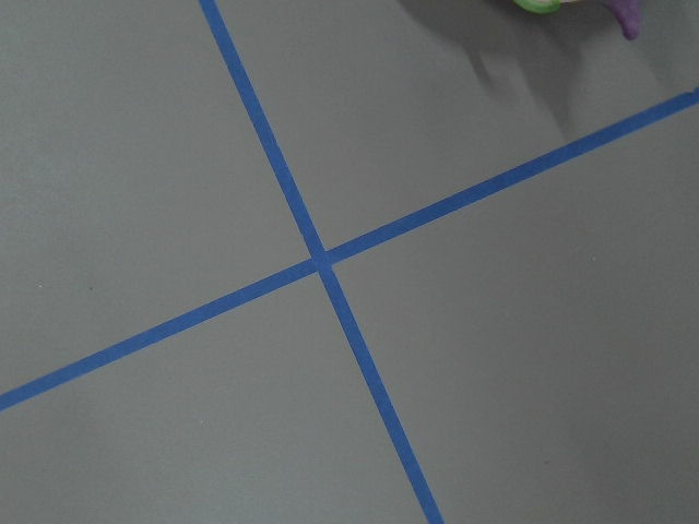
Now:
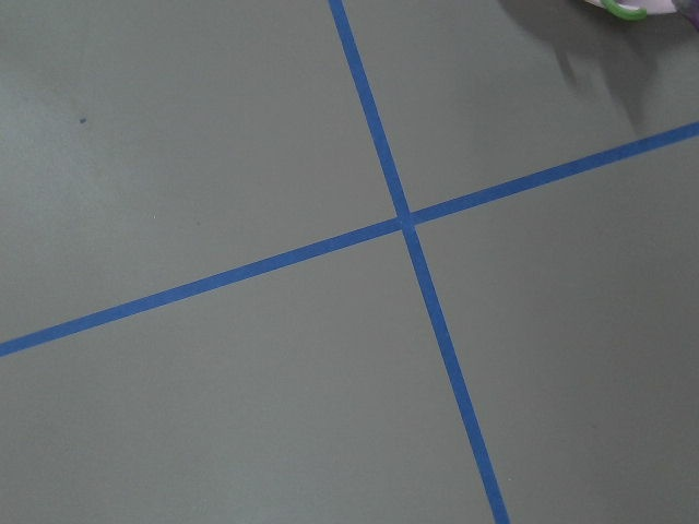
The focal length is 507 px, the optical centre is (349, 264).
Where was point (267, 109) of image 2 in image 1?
[151, 150]
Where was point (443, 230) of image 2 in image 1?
[364, 267]
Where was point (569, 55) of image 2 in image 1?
[483, 55]
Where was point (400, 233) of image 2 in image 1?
[316, 275]
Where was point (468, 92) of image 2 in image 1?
[374, 108]
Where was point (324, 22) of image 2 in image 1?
[204, 43]
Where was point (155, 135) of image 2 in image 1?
[28, 193]
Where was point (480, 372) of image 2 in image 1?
[420, 419]
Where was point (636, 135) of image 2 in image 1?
[565, 139]
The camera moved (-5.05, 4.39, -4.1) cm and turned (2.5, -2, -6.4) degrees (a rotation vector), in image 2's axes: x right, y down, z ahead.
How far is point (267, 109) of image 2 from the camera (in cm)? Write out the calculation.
In image 1: (151, 150)
Lens distortion: small
Corrected for the turn = (151, 150) rotated by (-2.5, 2, 6.4) degrees = (185, 154)
Shift in x = 185 − 267 = -82 px
Pixels from centre = 185 − 349 = -164 px
Depth = (focal length × move right − pixels from centre × move ahead) / shift = (507 × (-5.05) − (-164) × (-4.1)) / (-82) = (-2560.35 − 672.4) / (-82) = -3232.75 / (-82) = 39.4 cm
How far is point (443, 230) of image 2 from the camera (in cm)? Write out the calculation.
In image 1: (364, 267)
Lens distortion: small
Corrected for the turn = (364, 267) rotated by (-2.5, 2, 6.4) degrees = (380, 292)
Shift in x = 380 − 443 = -63 px
Pixels from centre = 380 − 349 = 31 px
Depth = (focal length × move right − pixels from centre × move ahead) / shift = (507 × (-5.05) − 31 × (-4.1)) / (-63) = (-2560.35 − (-127.1)) / (-63) = -2433.25 / (-63) = 38.6 cm
